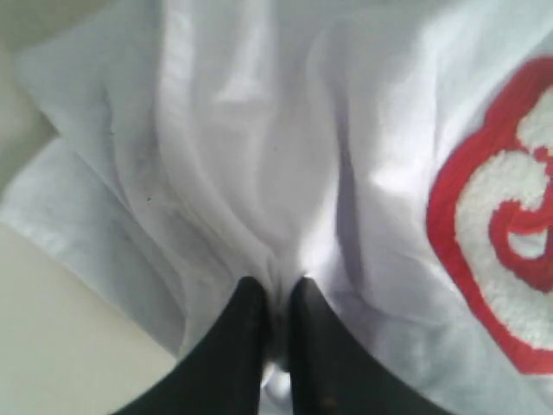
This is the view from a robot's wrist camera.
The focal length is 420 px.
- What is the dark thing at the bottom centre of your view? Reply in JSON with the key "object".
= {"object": "gripper fingers"}
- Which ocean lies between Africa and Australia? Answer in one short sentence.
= The Indian Ocean lies between Africa and Australia.
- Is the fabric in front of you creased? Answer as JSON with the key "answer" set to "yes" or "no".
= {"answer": "yes"}
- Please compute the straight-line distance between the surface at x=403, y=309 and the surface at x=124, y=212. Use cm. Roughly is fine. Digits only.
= 10
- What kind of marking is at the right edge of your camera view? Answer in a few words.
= a red and white curvy design
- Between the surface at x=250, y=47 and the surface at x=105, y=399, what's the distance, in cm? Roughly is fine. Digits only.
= 14
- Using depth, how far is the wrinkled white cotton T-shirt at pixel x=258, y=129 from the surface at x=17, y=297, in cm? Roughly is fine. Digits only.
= 10
